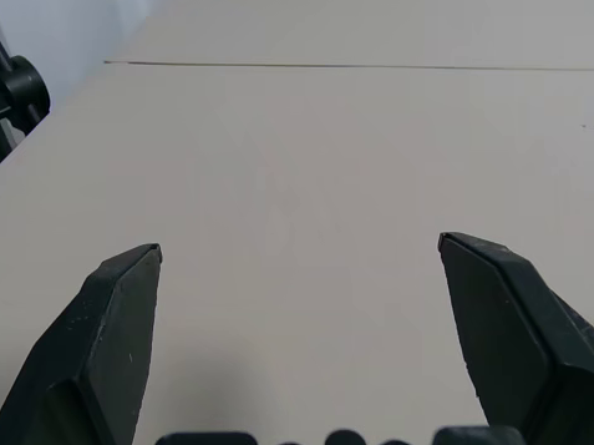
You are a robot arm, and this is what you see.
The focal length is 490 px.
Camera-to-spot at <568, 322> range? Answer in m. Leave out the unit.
0.086
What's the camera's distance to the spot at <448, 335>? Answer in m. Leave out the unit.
0.235
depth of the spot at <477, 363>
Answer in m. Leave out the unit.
0.106
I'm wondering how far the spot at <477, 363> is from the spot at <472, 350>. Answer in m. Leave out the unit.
0.004
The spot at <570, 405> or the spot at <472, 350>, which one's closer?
spot at <570, 405>
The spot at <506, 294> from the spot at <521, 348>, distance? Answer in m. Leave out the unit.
0.011
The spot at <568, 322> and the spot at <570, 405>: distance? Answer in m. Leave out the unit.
0.014
